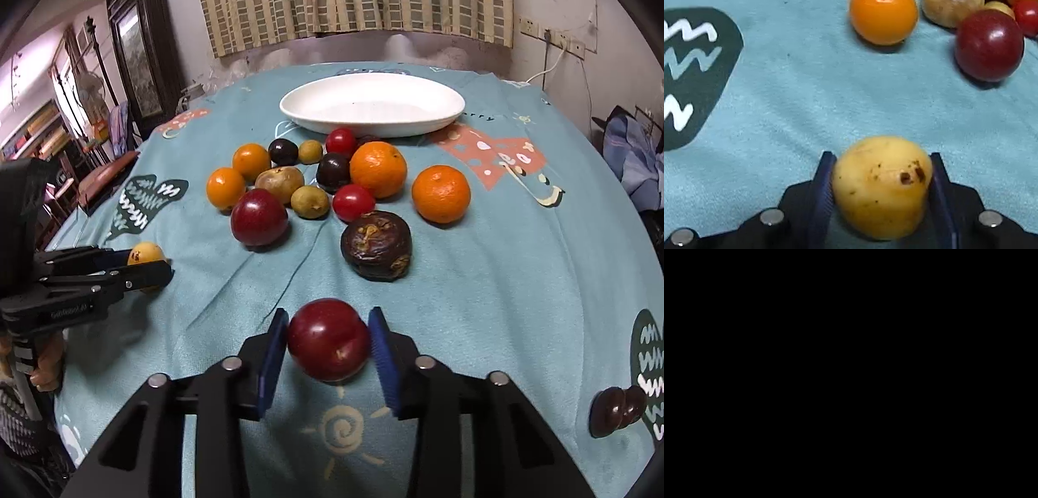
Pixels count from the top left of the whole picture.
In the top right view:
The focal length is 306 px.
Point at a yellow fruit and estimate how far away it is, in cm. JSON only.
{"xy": [883, 187], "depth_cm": 9.4}
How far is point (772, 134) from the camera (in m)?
0.127
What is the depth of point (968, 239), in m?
0.074
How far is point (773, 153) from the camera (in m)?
0.122
